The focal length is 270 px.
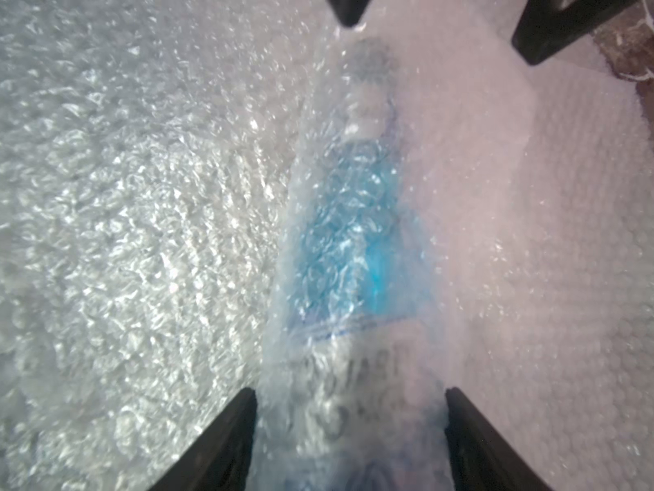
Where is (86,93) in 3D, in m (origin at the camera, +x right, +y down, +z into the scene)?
(-0.109, -0.064, 0.134)

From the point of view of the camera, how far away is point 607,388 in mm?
160

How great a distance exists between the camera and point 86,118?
13.2cm

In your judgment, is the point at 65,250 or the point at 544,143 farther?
the point at 544,143

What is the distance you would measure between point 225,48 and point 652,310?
1.056 feet

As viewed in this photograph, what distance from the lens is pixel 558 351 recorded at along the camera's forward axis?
6.21 inches

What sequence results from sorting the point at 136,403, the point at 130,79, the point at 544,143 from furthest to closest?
1. the point at 544,143
2. the point at 130,79
3. the point at 136,403

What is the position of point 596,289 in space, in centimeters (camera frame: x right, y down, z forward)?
(18.4, 2.8, 17.2)

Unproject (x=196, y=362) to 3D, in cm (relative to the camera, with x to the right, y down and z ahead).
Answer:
(-5.5, 4.6, 12.1)

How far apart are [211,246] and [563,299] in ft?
0.691

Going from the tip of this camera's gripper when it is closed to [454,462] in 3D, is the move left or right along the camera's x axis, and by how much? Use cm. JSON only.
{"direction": "right", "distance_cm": 3.1}

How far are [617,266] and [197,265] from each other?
0.891 ft

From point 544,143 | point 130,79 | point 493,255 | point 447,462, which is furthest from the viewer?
point 544,143

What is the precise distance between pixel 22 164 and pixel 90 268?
49mm

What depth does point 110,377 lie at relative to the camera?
11.5cm

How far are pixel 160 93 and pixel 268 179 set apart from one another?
6.3 cm

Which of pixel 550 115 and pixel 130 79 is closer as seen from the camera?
pixel 130 79

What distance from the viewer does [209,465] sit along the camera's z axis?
67 mm

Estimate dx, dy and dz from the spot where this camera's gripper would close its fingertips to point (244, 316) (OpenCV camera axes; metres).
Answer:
(-0.045, -0.021, 0.034)

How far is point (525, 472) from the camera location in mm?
58

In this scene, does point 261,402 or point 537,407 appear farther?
point 537,407

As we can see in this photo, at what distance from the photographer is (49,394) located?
0.111 meters

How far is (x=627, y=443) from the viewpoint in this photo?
0.511ft

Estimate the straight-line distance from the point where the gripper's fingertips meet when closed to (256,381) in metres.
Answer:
0.048

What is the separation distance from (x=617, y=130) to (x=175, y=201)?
0.330 metres

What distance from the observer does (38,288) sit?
11.6 cm

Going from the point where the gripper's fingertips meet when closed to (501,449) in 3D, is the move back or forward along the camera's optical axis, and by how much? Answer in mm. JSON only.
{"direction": "back", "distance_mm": 31}
